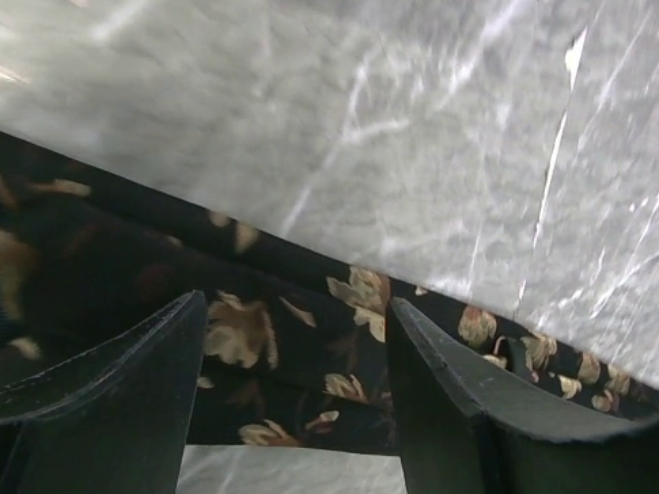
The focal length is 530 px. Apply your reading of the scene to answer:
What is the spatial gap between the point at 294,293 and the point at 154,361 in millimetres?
76

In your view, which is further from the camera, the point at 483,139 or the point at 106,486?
the point at 483,139

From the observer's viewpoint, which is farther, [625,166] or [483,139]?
[625,166]

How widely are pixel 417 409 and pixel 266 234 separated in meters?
0.09

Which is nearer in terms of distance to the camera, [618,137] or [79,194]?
[79,194]

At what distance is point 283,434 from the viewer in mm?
189

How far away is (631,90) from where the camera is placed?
0.849 ft

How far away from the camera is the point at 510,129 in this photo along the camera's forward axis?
224 mm

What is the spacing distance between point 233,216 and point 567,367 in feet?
0.60

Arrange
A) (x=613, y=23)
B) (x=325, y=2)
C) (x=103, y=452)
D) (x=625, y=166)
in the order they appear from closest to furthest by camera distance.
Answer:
(x=103, y=452) < (x=325, y=2) < (x=613, y=23) < (x=625, y=166)

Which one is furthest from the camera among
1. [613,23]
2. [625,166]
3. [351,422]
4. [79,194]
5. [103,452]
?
[625,166]

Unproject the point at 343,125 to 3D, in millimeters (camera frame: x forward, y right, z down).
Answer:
(184, 5, -42)

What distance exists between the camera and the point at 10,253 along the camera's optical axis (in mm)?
128

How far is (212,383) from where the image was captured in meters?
0.17

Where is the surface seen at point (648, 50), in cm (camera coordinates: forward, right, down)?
(26.0, 15.5, -9.6)

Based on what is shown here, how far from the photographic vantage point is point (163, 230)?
0.502 ft

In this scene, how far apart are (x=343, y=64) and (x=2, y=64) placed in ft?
0.33

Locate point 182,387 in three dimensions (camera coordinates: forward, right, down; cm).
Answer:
(12.8, -3.6, 3.4)

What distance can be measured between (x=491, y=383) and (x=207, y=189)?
108 millimetres

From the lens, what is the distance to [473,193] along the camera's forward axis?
8.67 inches

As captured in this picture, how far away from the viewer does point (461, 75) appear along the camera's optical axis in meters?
0.20

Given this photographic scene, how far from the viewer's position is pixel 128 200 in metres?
0.15

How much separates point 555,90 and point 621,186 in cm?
7.2
